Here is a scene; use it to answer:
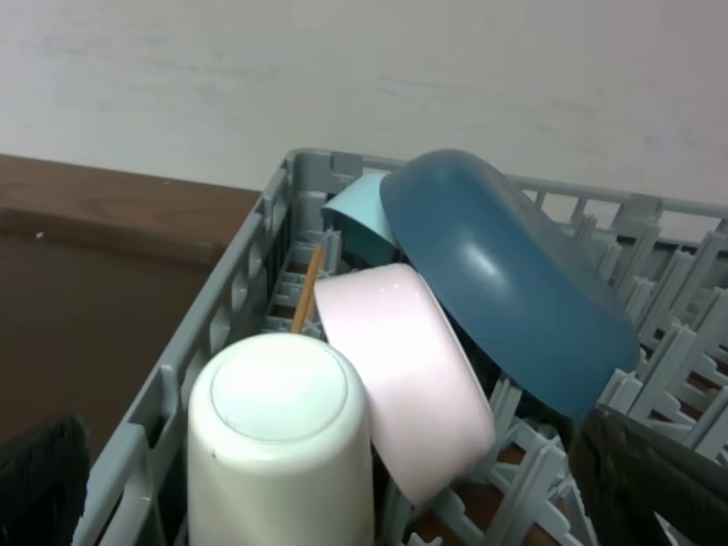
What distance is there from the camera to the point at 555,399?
25.6cm

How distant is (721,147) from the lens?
22.42 inches

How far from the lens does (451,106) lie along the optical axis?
1.832 feet

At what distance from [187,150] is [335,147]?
18.7 centimetres

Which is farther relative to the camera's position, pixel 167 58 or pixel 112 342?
pixel 167 58

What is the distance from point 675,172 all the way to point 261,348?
22.92 inches

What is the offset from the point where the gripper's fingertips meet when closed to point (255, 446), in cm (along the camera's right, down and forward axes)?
(-2.4, 1.6, 4.7)

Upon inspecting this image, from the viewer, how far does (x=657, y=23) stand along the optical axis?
0.514 metres

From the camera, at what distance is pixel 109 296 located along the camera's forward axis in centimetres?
38.7

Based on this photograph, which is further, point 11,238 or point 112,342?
point 11,238

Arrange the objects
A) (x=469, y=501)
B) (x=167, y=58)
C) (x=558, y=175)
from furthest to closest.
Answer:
(x=558, y=175)
(x=167, y=58)
(x=469, y=501)

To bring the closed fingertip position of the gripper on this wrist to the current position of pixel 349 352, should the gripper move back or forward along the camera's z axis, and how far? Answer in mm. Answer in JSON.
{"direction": "forward", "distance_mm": 109}

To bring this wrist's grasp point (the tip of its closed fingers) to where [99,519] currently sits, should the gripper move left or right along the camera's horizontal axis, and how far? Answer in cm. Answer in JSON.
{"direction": "left", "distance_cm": 7.2}

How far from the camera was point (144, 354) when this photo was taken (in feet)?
1.103

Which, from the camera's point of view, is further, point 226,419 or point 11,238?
point 11,238

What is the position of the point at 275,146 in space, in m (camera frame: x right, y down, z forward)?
(-0.109, -0.154, 0.590)

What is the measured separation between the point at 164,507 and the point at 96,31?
21.58 inches

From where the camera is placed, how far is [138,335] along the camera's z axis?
35.1 cm

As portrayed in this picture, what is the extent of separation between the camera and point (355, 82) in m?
0.551

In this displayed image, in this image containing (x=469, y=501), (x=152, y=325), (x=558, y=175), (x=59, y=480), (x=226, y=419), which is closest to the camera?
(x=59, y=480)

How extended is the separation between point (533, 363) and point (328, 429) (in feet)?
0.444

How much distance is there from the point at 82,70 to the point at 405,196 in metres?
0.489

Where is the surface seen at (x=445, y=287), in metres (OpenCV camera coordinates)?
(0.039, 0.007, 0.247)

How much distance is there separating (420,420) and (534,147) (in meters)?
0.461

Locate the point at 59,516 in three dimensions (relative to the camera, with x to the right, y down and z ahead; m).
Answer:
(-0.055, 0.044, 0.085)

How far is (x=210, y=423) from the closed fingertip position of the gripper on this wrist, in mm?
66

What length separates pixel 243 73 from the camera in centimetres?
55.0
